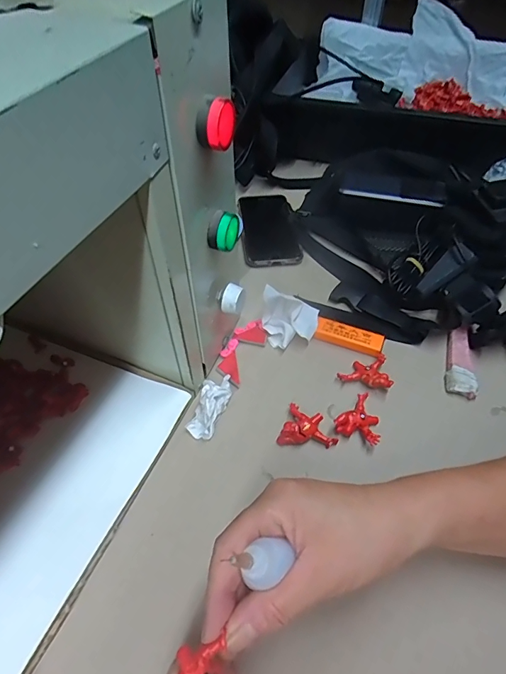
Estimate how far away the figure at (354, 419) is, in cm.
36.5
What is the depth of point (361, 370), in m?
0.388
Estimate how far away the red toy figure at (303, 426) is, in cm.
36.0
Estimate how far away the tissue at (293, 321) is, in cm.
41.9
